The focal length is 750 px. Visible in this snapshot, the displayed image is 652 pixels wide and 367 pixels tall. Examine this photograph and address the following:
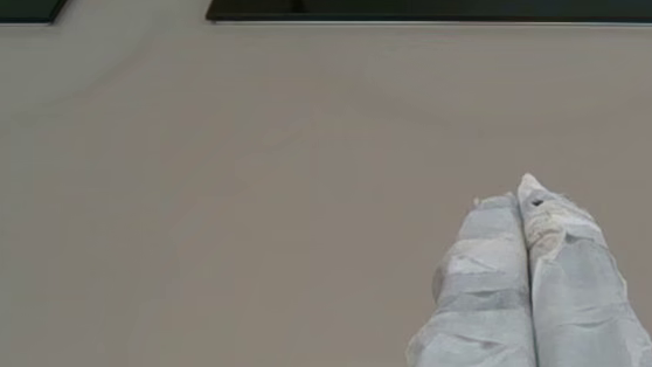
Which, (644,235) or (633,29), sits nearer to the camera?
(644,235)

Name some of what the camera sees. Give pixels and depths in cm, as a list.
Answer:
- counter (62,297): 30.1 cm

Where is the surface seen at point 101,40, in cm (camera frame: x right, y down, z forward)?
(-11.0, -7.1, 41.5)

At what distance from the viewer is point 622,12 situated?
368mm

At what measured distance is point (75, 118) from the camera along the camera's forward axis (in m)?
0.374

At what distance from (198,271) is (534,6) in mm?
214

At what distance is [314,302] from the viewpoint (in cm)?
28.0

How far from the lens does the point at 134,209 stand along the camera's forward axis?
32.8 cm

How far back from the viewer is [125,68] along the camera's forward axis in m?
0.395

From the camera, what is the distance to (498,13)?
0.381m

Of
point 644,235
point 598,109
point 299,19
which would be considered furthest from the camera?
point 299,19

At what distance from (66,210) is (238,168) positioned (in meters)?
0.071

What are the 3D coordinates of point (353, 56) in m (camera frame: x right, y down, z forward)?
(0.015, -0.061, 0.375)

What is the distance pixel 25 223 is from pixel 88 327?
2.59 inches

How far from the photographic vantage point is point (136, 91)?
1.248 feet

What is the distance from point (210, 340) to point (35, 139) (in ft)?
0.482

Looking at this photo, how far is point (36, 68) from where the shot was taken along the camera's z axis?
1.328 feet

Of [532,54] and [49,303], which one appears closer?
[49,303]
